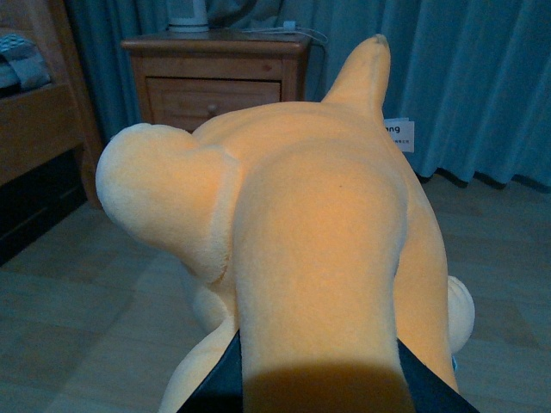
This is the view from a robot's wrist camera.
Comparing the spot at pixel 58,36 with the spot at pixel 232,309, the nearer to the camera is the spot at pixel 232,309.
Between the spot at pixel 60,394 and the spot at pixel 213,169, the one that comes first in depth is the spot at pixel 213,169.
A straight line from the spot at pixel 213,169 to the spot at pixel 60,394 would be 75.0 cm long.
